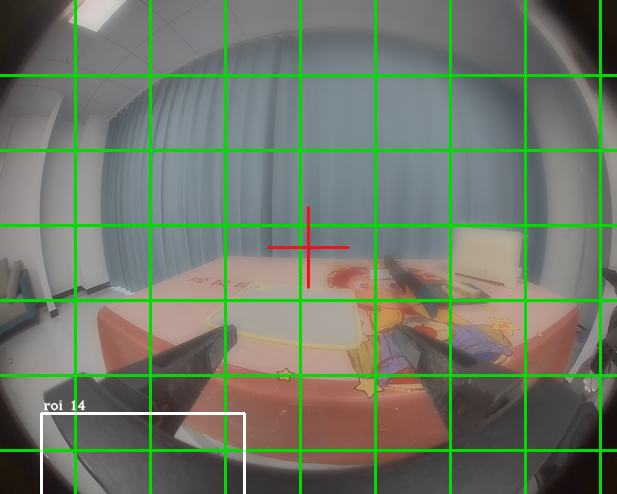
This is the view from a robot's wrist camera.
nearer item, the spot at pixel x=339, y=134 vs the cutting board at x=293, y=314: cutting board at x=293, y=314
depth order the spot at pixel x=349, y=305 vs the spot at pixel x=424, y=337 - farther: spot at pixel x=349, y=305
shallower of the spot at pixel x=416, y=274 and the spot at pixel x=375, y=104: spot at pixel x=416, y=274
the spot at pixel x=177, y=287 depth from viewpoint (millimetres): 386
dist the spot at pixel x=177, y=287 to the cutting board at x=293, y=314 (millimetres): 349
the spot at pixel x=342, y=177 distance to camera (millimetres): 1124
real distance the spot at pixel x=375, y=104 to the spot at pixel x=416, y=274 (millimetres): 1319
